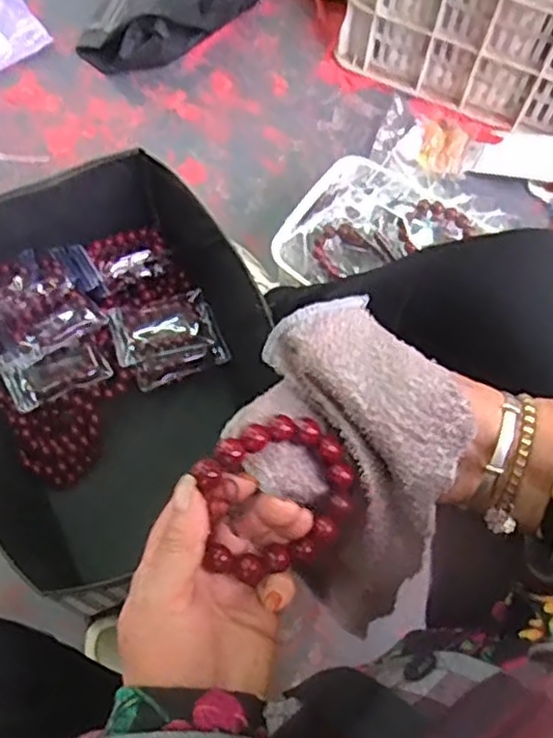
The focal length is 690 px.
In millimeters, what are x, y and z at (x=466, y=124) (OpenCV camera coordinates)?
(269, -341, 1069)

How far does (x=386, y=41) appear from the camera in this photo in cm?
105.0

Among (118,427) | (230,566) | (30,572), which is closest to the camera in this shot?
(230,566)

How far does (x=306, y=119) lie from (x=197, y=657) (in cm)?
92.0

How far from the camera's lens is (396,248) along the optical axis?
2.610 feet

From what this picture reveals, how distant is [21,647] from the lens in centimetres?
39.5

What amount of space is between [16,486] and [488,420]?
550 mm

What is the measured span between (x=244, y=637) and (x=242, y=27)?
105.5 cm

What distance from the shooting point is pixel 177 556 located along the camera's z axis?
0.30 metres

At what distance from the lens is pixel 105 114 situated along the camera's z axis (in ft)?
3.47

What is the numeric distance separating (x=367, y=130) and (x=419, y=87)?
0.11 m

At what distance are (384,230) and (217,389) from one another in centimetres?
26.5

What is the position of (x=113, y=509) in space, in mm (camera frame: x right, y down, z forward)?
(-195, 168, 801)

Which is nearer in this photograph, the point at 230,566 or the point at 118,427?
the point at 230,566

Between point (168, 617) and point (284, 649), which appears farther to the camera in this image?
point (284, 649)

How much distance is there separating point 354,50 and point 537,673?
3.294 feet

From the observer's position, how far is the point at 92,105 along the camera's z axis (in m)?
1.07

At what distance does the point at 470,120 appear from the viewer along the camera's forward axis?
1.07m

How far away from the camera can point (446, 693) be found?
0.29m

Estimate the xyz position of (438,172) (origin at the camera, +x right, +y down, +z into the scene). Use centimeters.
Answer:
(22.5, -26.8, 103.9)

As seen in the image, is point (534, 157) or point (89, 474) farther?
point (534, 157)

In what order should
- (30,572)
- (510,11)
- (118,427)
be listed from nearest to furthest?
(30,572) → (118,427) → (510,11)

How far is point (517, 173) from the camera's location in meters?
1.02
